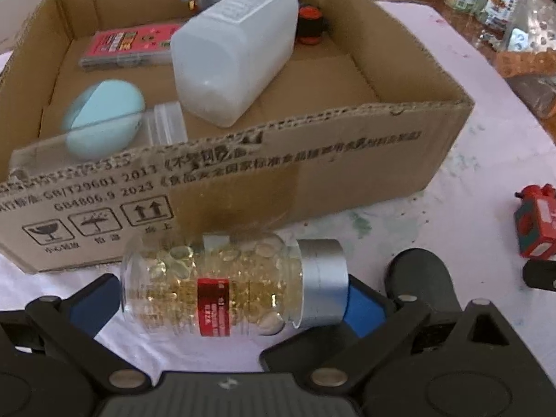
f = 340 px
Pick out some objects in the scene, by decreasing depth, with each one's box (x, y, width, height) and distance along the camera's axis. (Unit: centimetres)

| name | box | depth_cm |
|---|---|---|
| red plastic case | [79, 23, 103, 47] | 25.2 |
| light blue egg-shaped object | [62, 79, 83, 82] | 15.2 |
| clear plastic bottle | [9, 93, 179, 88] | 14.3 |
| clear plastic bottle | [122, 234, 226, 103] | 12.5 |

